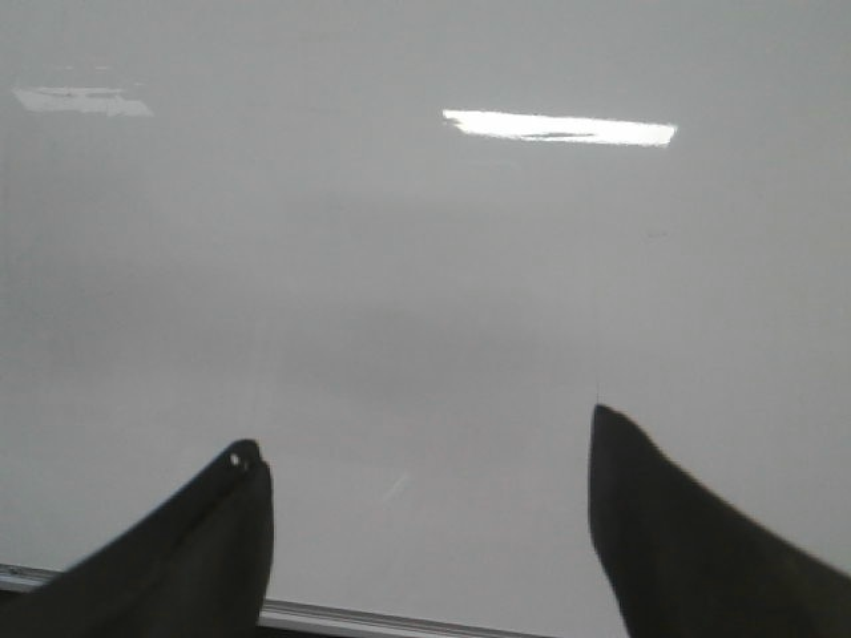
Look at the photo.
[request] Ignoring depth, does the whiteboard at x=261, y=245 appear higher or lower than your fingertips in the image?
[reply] higher
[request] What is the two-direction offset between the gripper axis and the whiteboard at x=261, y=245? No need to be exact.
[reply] 9 centimeters to the left / 3 centimeters down
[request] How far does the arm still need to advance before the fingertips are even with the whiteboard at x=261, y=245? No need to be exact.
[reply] 26 centimeters
